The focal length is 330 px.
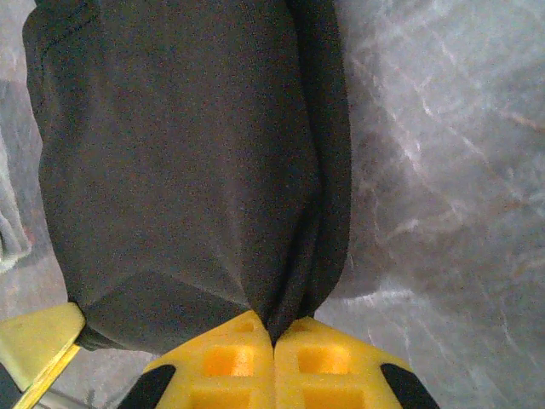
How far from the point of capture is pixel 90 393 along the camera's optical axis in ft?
1.00

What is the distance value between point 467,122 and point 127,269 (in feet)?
0.52

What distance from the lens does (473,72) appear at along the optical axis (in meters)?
0.08

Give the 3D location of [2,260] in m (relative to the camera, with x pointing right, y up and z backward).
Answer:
(-0.307, -0.066, -0.370)

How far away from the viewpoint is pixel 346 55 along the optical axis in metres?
0.10

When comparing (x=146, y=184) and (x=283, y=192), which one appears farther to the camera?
(x=146, y=184)

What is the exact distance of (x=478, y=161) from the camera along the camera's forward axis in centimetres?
8.4

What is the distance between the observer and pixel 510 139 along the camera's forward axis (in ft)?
0.26

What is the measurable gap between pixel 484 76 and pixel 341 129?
0.04 meters

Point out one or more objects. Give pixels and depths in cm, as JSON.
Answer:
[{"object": "fabric", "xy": [187, 162], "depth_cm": 13.3}]

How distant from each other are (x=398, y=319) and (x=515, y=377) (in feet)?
0.10

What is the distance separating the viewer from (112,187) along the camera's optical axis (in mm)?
167

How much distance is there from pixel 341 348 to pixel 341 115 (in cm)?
6.5

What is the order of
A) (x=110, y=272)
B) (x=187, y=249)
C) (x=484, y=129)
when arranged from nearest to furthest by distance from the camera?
(x=484, y=129) → (x=187, y=249) → (x=110, y=272)

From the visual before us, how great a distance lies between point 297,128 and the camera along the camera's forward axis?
100 millimetres

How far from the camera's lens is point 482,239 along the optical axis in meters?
0.09

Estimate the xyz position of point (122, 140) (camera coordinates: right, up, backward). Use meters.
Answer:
(-0.073, 0.029, -0.156)

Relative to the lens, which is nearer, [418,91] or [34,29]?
[418,91]
